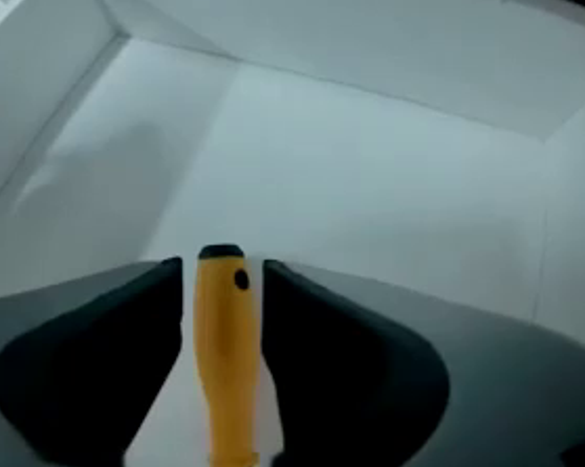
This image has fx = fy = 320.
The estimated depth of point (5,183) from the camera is 157 mm.
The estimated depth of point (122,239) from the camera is 154 mm.
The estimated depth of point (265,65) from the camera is 176 mm.
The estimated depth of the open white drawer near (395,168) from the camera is 160 mm.
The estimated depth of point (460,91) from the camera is 148 mm.
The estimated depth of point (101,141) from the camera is 166 mm.
